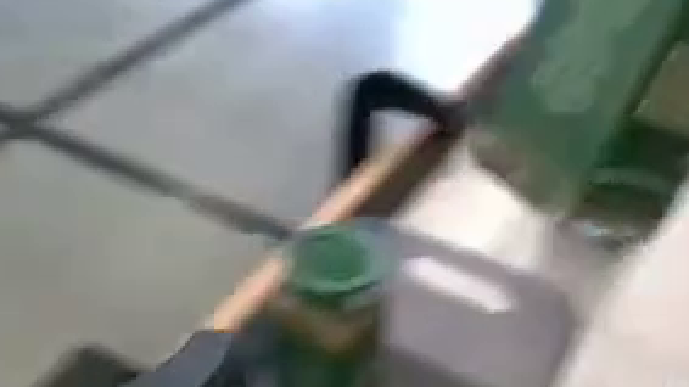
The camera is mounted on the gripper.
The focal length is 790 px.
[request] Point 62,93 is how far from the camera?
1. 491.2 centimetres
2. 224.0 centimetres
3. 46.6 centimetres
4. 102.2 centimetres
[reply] 2
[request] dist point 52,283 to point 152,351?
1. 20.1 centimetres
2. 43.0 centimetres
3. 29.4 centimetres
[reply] 3
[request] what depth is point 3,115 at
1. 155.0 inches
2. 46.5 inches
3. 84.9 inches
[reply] 3
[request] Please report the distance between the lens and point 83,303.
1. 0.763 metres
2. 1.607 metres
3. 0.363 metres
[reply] 2
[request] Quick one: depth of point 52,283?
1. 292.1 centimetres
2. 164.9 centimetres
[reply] 2
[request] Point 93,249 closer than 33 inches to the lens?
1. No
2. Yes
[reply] 1
